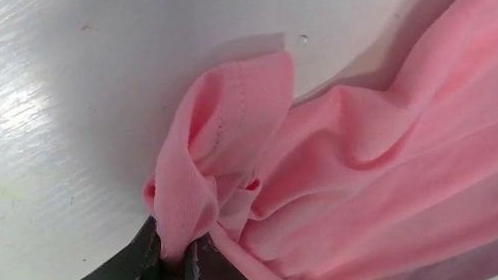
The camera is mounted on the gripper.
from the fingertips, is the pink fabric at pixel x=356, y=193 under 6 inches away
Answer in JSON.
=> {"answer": true}
